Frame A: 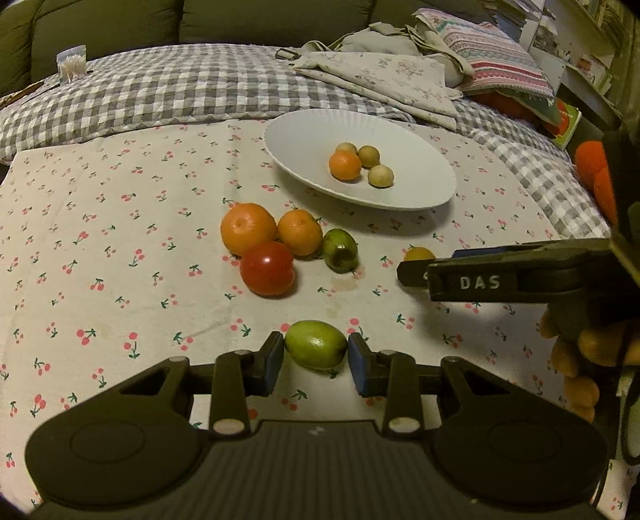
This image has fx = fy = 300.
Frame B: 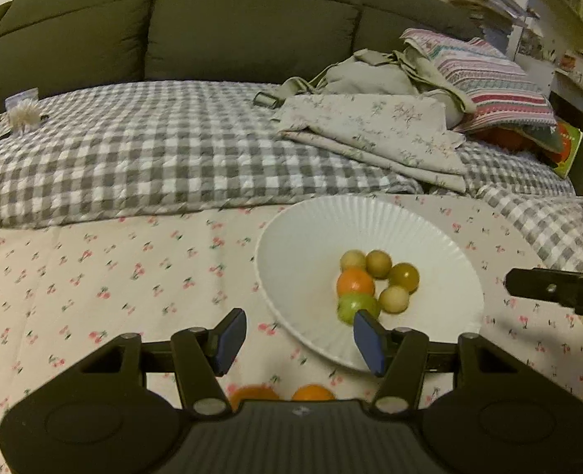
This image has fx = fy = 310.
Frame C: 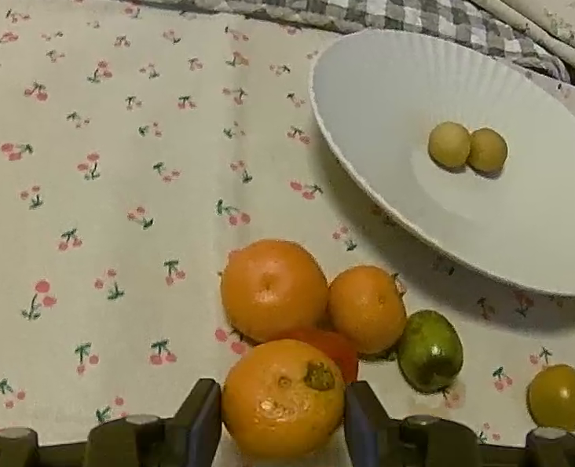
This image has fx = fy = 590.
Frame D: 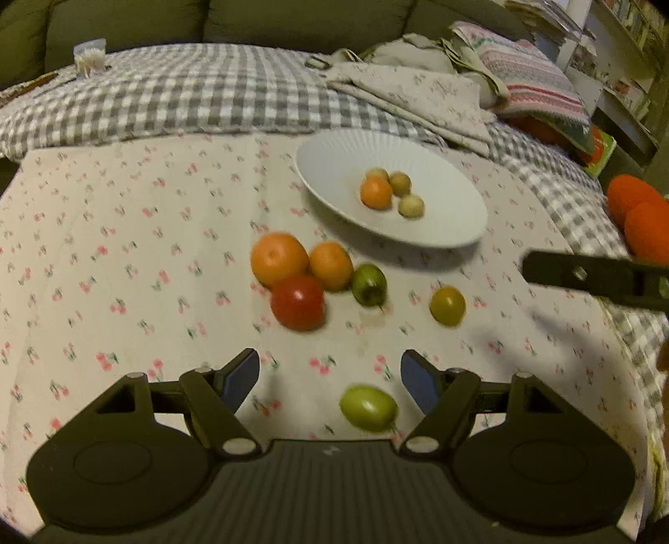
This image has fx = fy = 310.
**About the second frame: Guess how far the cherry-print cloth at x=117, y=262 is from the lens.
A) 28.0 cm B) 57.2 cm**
A

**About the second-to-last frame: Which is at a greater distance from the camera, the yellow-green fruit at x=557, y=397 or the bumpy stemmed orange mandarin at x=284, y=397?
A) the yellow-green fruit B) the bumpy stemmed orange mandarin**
A

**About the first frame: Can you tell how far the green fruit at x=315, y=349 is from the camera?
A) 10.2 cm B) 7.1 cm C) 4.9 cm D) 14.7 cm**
D

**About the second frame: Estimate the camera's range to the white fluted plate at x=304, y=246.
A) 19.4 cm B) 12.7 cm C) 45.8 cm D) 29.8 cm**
D

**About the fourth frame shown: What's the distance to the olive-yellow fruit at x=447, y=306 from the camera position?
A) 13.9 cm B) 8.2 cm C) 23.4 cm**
C

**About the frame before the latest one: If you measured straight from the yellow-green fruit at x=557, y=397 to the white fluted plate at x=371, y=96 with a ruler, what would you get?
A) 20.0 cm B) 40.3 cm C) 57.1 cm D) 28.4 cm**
A

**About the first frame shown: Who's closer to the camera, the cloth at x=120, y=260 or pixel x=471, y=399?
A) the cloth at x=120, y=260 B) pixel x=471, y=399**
B

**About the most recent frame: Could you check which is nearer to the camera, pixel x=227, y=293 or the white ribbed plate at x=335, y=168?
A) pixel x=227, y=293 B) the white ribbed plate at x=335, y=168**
A

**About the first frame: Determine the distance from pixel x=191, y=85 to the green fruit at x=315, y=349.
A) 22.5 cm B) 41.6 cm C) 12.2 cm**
B

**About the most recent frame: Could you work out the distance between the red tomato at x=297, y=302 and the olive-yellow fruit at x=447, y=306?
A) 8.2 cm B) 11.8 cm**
B

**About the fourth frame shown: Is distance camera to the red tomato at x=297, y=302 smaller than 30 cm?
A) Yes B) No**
A

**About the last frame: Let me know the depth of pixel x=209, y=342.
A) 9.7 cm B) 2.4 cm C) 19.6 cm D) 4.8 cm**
C

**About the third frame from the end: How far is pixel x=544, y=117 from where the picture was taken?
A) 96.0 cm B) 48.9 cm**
B

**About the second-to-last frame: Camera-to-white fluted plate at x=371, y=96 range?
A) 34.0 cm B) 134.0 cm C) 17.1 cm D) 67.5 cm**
A

